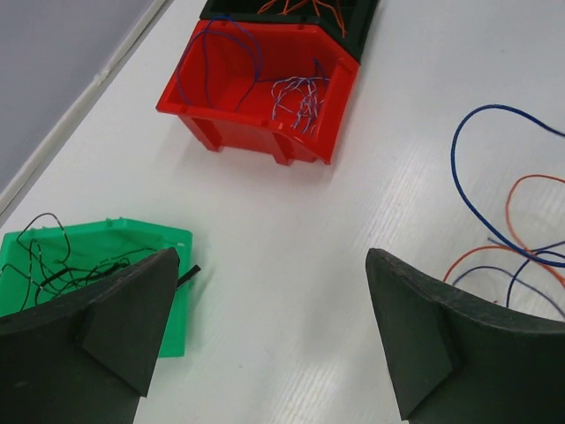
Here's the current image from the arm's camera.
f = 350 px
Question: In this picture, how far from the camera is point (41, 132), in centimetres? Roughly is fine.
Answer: roughly 49 cm

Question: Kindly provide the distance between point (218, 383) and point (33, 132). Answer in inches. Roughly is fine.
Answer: roughly 17 in

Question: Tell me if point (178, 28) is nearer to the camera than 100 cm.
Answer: yep

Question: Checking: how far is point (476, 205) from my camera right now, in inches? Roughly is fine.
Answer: roughly 13 in

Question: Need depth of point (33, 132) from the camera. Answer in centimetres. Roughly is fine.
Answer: roughly 48 cm

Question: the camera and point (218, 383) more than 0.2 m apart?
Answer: yep

